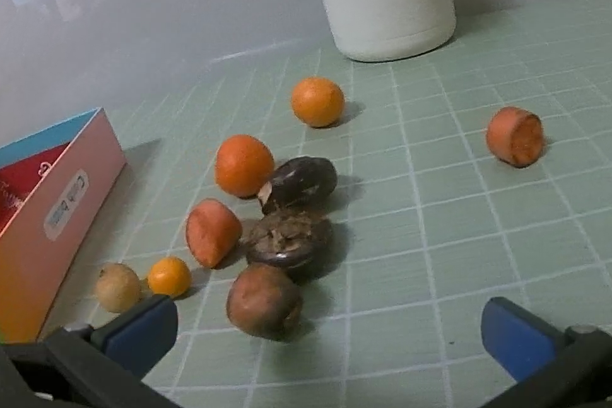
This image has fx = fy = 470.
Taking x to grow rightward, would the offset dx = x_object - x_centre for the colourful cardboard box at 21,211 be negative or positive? negative
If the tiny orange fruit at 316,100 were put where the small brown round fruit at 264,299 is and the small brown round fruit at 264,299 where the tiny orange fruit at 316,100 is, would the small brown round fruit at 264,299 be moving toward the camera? no
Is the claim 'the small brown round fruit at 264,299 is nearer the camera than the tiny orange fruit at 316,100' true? yes
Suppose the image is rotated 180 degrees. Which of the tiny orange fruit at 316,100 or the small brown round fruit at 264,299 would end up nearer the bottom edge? the tiny orange fruit
